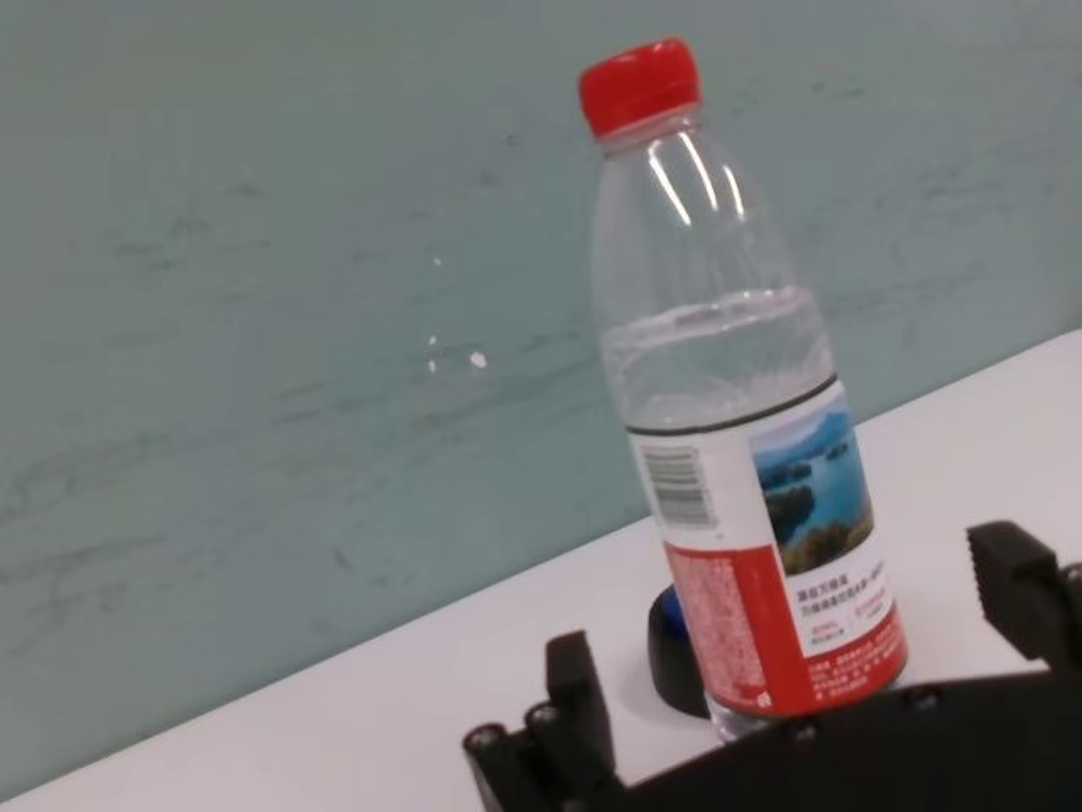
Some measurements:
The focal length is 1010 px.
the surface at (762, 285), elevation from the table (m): 0.161
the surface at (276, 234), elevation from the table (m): 0.218
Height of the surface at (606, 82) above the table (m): 0.224
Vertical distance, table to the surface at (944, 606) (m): 0.000
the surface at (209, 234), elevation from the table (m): 0.226
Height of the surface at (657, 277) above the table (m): 0.171
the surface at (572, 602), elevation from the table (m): 0.000
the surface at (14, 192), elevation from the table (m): 0.267
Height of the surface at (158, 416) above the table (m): 0.150
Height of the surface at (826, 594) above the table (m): 0.074
